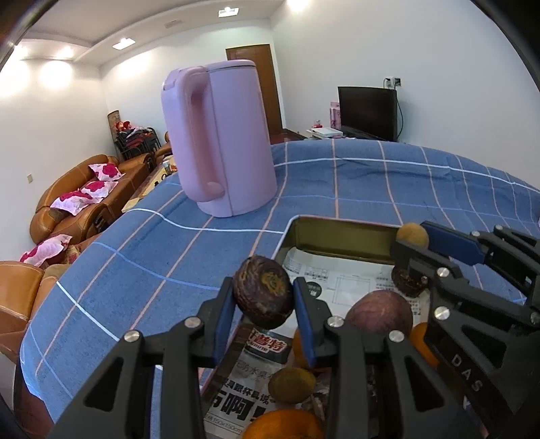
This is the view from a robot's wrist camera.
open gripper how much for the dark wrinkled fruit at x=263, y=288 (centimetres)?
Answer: 3.7
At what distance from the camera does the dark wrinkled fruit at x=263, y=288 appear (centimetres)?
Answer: 10.2
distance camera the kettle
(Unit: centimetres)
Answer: 20.2
